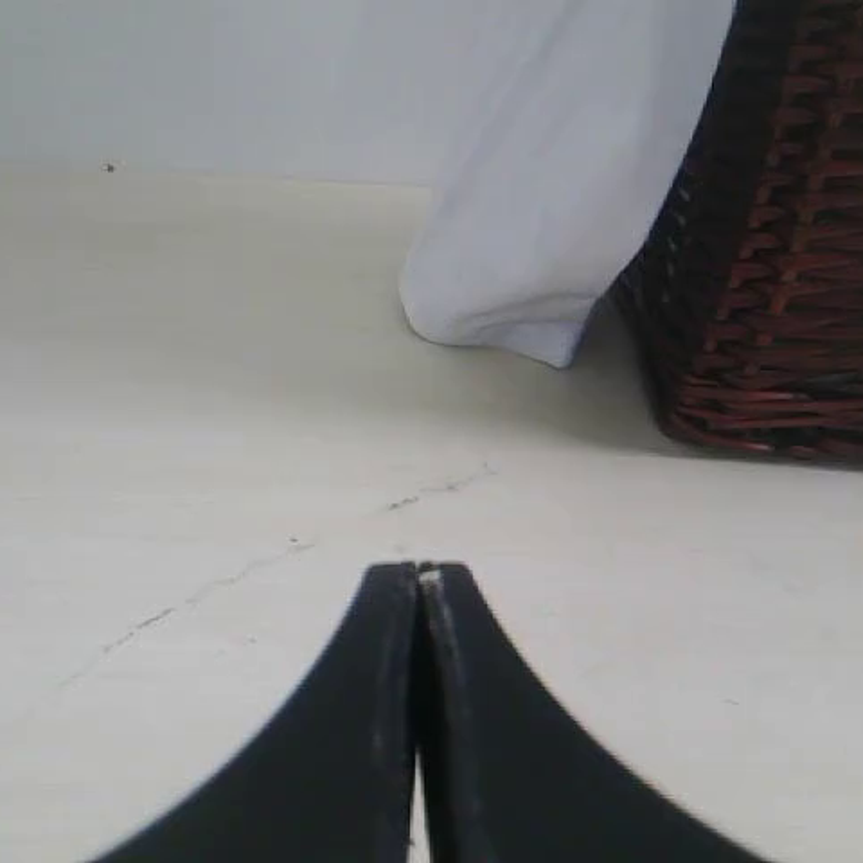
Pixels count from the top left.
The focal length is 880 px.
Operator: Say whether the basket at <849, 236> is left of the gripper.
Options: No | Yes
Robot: No
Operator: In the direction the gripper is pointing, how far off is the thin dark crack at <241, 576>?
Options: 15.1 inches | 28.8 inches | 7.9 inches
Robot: 7.9 inches
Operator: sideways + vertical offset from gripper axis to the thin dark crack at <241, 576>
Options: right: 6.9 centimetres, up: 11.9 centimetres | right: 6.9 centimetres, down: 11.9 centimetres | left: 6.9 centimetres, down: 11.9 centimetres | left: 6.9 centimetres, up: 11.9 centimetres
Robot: left: 6.9 centimetres, down: 11.9 centimetres
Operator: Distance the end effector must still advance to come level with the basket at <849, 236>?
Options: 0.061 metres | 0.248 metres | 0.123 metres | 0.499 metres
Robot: 0.248 metres
